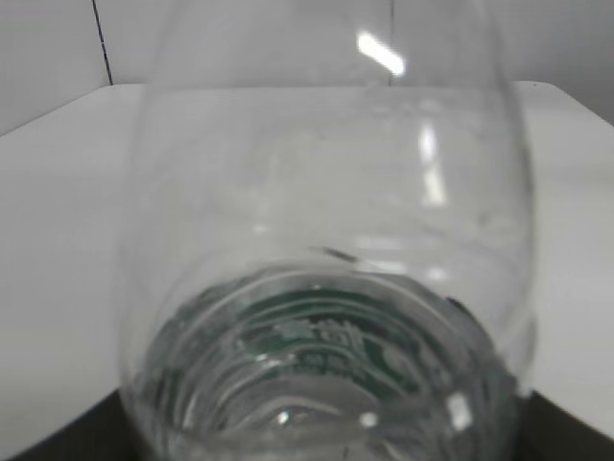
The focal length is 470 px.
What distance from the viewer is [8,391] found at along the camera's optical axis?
0.627 feet

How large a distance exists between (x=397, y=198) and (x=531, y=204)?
9.0 cm

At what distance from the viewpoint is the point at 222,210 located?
32.4 cm

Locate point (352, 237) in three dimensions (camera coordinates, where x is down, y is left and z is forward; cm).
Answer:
(1.4, -2.8, 29.3)

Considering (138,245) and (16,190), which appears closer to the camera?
(138,245)

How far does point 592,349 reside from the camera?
0.201 metres

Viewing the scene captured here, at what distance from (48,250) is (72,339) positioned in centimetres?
9.0

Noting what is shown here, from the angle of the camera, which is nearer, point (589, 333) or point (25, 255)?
point (589, 333)

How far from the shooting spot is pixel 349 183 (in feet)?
1.185

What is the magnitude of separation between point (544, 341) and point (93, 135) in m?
0.433

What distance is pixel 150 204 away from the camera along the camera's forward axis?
33.6 centimetres

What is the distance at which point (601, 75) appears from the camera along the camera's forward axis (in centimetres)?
62.0

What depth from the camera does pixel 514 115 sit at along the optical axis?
0.488 meters

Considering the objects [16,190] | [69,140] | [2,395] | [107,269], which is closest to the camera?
[2,395]

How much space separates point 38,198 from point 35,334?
0.532 feet

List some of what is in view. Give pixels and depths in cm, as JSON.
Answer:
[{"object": "bottle wall", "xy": [327, 239], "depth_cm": 29.1}]

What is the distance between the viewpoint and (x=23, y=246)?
0.290 m

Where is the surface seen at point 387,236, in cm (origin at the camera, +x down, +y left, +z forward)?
(1.4, -5.0, 29.6)
